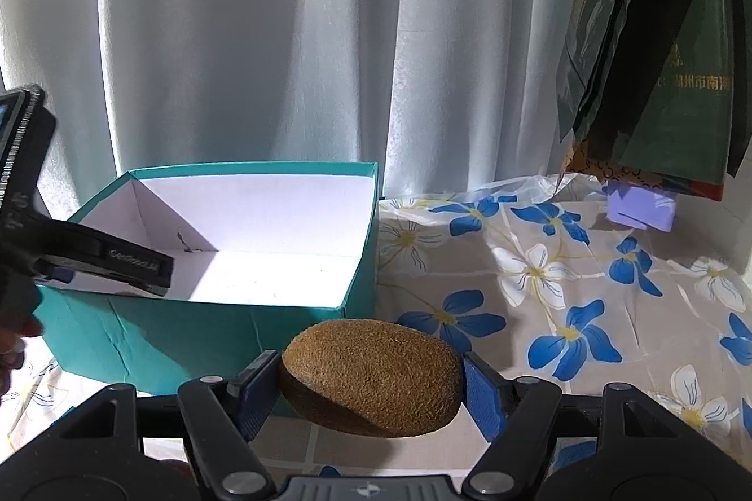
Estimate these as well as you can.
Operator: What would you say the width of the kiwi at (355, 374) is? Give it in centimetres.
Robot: Probably around 3.8 centimetres.
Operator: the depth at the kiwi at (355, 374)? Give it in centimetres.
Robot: Somewhere near 12.4 centimetres.
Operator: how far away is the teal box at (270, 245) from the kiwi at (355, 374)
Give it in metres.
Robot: The distance is about 0.347 metres.
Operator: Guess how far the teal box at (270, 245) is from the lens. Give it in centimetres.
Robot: Depth: 45.1 centimetres.
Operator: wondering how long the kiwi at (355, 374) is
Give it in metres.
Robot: Around 0.056 metres, longest side.
